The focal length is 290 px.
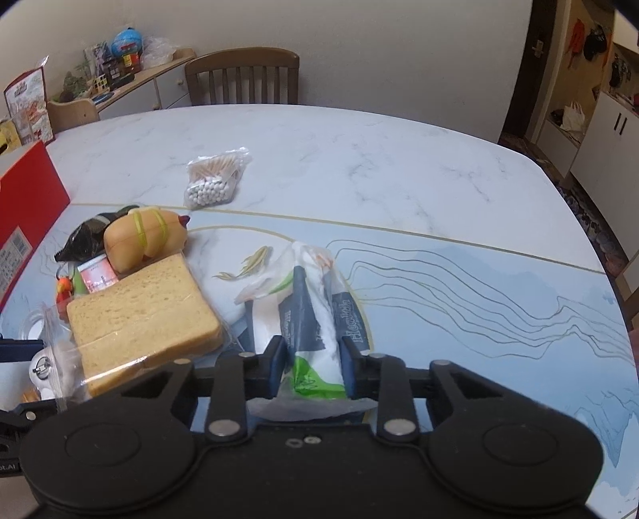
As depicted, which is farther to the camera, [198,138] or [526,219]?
[198,138]

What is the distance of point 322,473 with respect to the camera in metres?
0.04

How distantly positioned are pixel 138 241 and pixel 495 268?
30.5 cm

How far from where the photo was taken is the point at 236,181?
30.1cm

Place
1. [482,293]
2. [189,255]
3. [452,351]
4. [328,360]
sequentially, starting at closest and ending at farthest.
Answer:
[328,360], [452,351], [482,293], [189,255]

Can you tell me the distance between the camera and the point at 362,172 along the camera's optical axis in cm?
32.7

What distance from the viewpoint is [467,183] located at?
12.83 inches

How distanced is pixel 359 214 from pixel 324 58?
0.96 meters

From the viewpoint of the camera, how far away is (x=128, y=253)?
7.55 inches

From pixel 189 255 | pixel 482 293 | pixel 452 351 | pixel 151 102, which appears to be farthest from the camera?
pixel 151 102

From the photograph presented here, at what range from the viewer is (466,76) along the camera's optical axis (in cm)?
83.4

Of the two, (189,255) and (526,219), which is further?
(526,219)

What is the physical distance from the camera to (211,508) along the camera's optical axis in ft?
0.12

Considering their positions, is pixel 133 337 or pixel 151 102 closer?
pixel 133 337

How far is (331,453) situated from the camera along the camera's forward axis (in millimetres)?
51

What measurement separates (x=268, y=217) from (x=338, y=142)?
0.17 m

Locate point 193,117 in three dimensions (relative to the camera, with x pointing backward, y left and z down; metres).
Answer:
(-0.452, 0.215, -0.280)

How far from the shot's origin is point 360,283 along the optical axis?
0.753 feet

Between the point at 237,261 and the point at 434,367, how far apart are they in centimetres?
19.0

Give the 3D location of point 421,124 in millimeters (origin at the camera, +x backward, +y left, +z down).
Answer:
(-431, -182, -249)

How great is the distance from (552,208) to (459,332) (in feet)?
0.93

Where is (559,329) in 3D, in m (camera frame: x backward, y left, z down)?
(-0.197, -0.223, 0.051)

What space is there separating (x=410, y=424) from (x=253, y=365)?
0.06m
